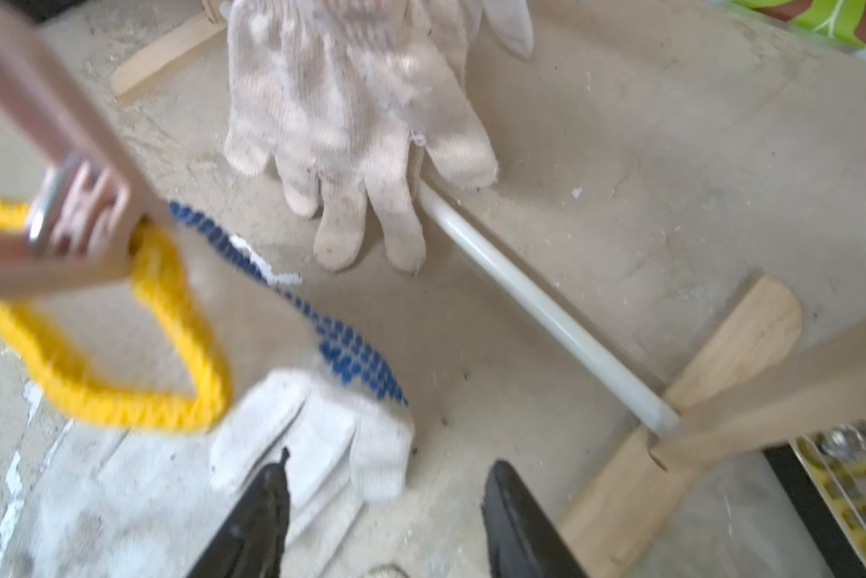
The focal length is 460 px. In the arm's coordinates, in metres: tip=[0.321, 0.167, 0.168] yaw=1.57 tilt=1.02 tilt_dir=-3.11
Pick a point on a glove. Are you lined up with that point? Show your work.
Glove: pixel (345, 88)
Going straight down, the gripper lands at: (399, 512)
Error right in the image: about -0.019 m
Error up in the image: about 0.140 m
Image right, in the arm's axes = (cos(yaw), sin(yaw)) = (cos(1.57), sin(1.57)) = (0.001, 1.000)
Image up, in the arm's axes = (-sin(yaw), cos(yaw)) = (-1.000, 0.001)
Move = error right * image right + error up * image up = -0.019 * (0.001, 1.000) + 0.140 * (-1.000, 0.001) = (-0.140, -0.019) m
Target = tip + move = (0.321, 0.167) + (-0.140, -0.019) = (0.181, 0.148) m
Distance to move = sqrt((-0.140)^2 + (-0.019)^2) = 0.141 m
Lined up (within 0.02 m)? 0.141 >= 0.02, so no
